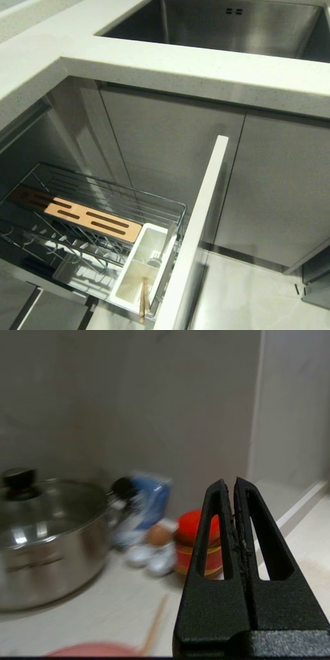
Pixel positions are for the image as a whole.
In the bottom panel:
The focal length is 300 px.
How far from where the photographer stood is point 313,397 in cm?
53.9

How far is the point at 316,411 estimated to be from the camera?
573 millimetres

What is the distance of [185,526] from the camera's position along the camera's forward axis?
445 mm

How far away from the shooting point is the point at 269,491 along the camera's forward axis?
499mm

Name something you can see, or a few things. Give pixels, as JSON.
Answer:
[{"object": "pink plate", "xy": [93, 649]}, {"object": "light wooden stick", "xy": [154, 625]}, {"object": "lidded steel pot", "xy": [14, 538]}]

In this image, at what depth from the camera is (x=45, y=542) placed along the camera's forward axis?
40.9 cm
